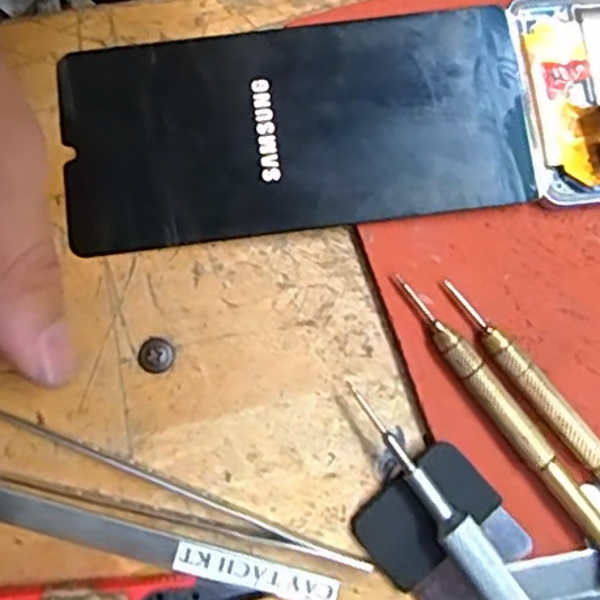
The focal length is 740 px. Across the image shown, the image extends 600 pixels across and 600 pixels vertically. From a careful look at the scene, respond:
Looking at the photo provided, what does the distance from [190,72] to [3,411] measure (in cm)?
11.9

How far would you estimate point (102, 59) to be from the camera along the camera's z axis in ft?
0.77

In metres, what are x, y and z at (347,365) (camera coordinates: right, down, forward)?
(0.015, 0.020, 0.237)

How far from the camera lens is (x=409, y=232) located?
0.780 ft

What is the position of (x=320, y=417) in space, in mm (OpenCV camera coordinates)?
(6, 36, 235)

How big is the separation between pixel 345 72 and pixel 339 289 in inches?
2.82

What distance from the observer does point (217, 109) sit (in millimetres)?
233

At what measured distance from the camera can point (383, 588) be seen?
0.23 m

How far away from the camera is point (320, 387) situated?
0.23 metres

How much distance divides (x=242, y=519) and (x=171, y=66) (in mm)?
143

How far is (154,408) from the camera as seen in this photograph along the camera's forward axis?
229mm

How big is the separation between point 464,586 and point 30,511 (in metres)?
0.13

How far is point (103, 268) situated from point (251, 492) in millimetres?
82

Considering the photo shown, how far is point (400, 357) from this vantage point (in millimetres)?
237

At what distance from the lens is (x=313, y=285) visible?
238 millimetres

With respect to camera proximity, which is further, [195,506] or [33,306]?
[195,506]

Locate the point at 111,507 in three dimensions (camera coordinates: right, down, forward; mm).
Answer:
(-55, 60, 224)

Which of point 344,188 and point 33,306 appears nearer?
point 33,306

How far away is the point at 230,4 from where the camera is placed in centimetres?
24.2
